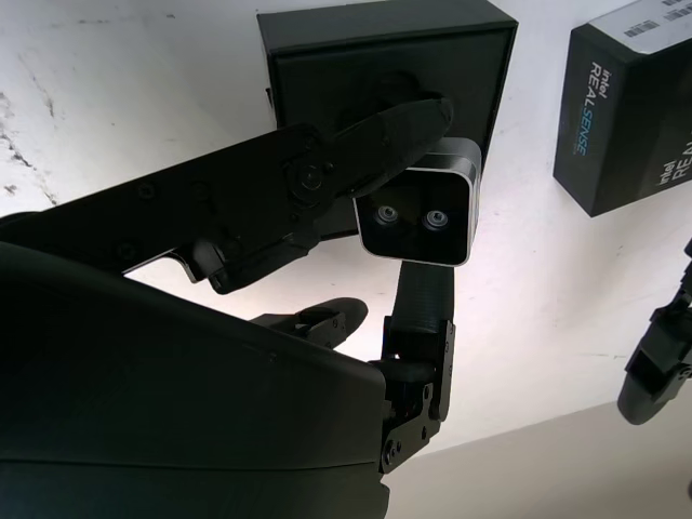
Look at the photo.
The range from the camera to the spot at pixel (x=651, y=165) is 20.8 cm.
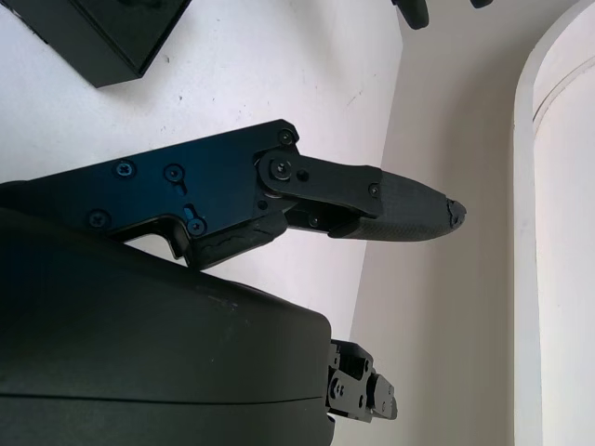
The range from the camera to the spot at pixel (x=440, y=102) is 107.0 cm.
